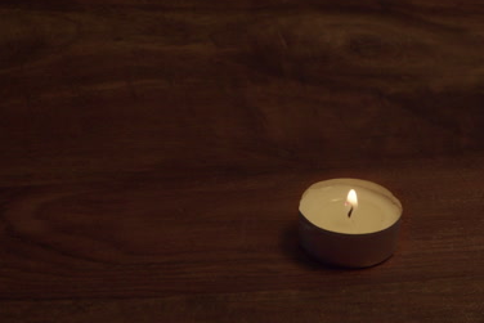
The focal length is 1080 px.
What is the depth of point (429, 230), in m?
0.434
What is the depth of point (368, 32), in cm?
54.9
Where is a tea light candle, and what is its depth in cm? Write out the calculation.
Pixel: (349, 223)
Edges: (300, 216), (398, 228)
Size in pixels = √((398 − 300)² + (228 − 216)²) = 99 px
True size ≈ 3.8 cm
Distance from the camera = focal length × true size / size in pixels = 1080 × 3.8 / 99 = 41.5 cm
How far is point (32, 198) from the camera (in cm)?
45.6
